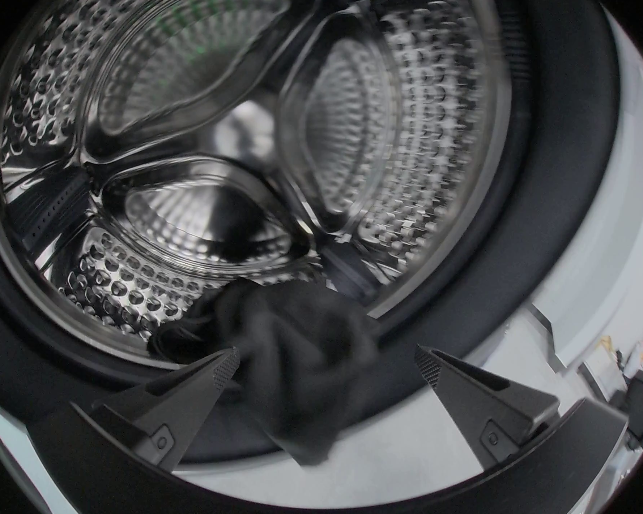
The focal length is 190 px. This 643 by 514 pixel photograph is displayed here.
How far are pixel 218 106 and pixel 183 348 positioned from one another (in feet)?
0.826

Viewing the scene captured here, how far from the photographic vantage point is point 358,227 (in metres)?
0.377

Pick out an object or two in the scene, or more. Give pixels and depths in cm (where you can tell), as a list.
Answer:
- dark door seal [555,217]
- perforated steel drum [194,124]: 16.9 cm
- black garment [294,355]

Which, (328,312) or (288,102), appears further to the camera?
(288,102)

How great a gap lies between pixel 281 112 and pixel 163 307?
30.7cm

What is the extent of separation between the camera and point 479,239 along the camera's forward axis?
0.356 feet

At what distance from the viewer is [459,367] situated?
59 millimetres

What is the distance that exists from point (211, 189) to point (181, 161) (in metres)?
0.059

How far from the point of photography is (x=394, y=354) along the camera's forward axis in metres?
0.133

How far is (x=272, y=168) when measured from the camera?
24.2 cm

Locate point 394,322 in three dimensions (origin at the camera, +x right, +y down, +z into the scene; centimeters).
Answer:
(6.2, 5.6, 14.9)

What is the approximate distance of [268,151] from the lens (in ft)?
0.734

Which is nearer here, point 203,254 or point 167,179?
point 167,179

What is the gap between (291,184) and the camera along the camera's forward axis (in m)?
0.271

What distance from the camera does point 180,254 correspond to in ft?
0.909

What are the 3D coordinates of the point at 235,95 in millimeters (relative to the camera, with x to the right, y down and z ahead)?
(-101, -190, 165)

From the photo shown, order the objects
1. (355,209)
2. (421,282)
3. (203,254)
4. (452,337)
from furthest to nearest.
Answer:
(355,209) > (203,254) > (421,282) > (452,337)

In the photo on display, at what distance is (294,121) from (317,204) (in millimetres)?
142
